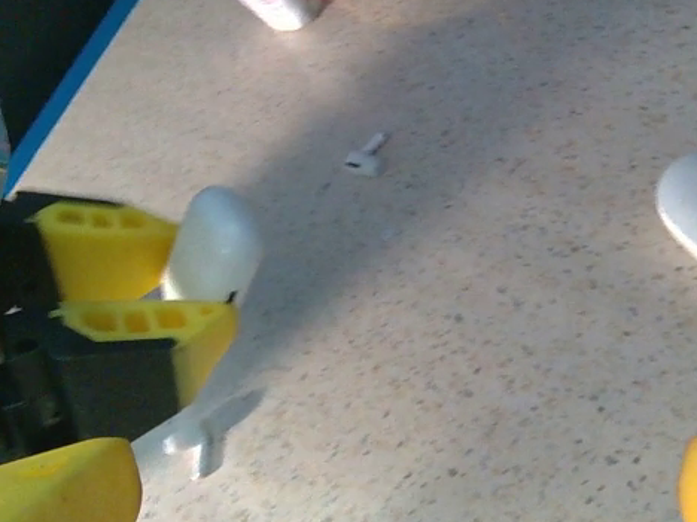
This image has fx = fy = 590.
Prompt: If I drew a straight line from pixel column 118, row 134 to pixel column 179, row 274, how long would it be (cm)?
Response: 36.8

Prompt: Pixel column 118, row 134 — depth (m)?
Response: 0.556

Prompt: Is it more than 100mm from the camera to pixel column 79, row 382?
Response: yes

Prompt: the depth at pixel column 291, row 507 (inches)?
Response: 12.1

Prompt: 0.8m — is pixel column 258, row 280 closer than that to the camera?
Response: yes

